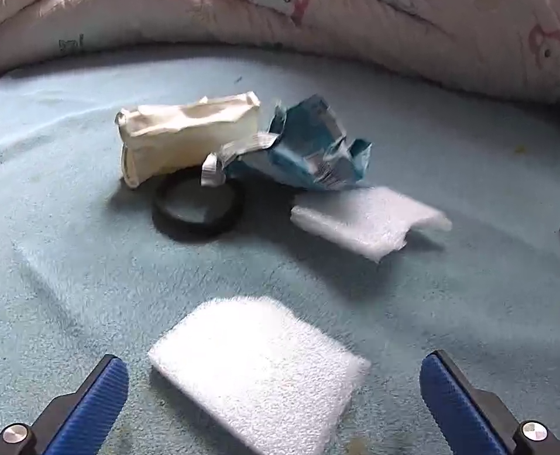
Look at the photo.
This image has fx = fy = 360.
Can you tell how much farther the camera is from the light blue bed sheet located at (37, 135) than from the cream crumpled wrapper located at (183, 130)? approximately 6.6cm
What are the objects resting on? They are resting on a soft, light blue-green fabric surface.
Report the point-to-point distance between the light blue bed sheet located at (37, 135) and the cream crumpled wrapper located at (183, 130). approximately 17.3cm
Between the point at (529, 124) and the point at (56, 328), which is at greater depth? the point at (529, 124)
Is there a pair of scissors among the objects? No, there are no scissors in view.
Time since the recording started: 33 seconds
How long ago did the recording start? 33 seconds ago
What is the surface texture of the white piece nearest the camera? Bumpy and foam-like
